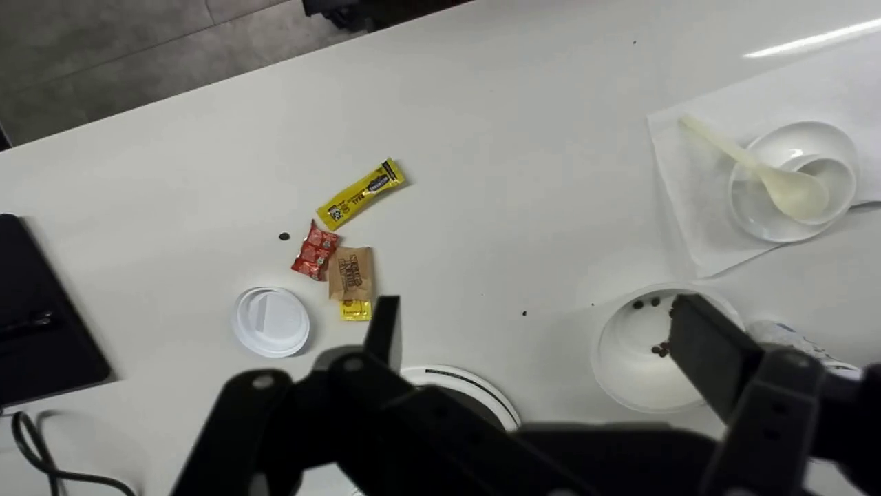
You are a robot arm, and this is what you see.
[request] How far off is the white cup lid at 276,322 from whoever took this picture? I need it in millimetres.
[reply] 606mm.
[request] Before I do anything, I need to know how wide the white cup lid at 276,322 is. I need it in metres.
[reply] 0.092m.
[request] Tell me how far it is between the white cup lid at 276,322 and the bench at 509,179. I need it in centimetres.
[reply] 32.4cm.
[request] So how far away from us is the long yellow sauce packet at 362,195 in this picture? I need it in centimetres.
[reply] 53.5cm.
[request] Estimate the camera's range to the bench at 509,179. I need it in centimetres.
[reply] 52.5cm.
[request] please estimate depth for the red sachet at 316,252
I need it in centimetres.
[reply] 56.4cm.
